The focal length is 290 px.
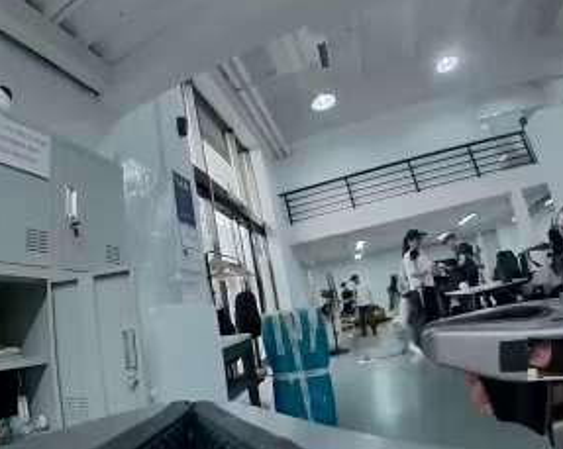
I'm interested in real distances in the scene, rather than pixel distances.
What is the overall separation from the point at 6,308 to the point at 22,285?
0.128 m

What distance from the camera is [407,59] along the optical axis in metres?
5.480

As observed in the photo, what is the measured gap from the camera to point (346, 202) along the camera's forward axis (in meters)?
6.762

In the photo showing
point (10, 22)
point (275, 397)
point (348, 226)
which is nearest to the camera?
point (10, 22)

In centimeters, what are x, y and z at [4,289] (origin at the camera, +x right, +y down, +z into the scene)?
(-86.0, 19.3, 65.0)

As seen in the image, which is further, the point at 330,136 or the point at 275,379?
the point at 330,136

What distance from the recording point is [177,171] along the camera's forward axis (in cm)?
249.6

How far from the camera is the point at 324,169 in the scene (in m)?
7.026

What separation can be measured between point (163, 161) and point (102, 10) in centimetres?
123.7

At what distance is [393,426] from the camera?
174.6 cm

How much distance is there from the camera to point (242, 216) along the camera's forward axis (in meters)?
5.094

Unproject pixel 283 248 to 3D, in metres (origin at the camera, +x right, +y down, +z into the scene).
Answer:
(0.050, 0.481, 6.211)

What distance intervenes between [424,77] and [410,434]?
650.8 cm

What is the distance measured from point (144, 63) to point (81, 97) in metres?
0.439

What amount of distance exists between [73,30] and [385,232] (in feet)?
20.896

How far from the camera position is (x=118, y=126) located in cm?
178.5

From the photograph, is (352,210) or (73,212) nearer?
(73,212)

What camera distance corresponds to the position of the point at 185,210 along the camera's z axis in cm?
244.4

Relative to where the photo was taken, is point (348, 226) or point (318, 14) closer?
point (318, 14)

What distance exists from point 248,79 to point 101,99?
4100 millimetres

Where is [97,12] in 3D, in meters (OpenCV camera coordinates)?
(-0.932, -1.254, 1.286)

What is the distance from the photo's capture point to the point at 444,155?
6508 mm

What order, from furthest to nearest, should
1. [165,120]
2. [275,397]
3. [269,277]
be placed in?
[269,277] → [165,120] → [275,397]
